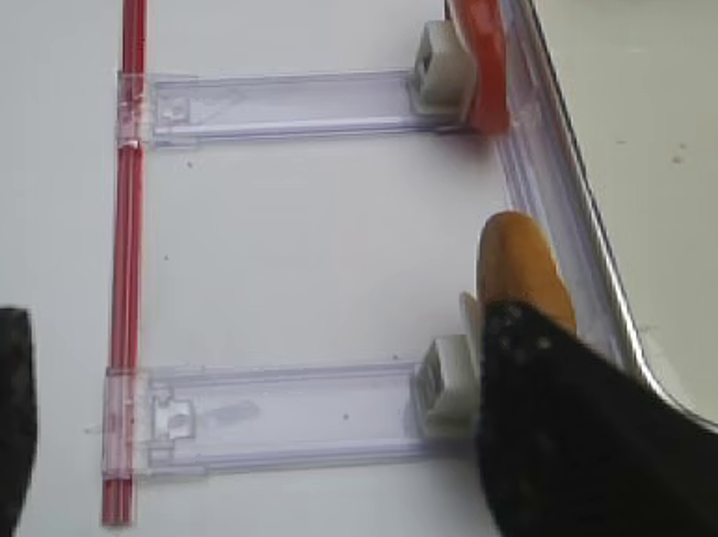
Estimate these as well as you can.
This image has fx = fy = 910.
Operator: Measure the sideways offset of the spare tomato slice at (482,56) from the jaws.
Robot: My estimate is 0.092 m right.
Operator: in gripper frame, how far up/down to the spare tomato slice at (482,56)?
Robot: It's 0.024 m down in the gripper's frame.
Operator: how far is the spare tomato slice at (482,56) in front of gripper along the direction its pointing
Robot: 0.245 m along the approach axis.
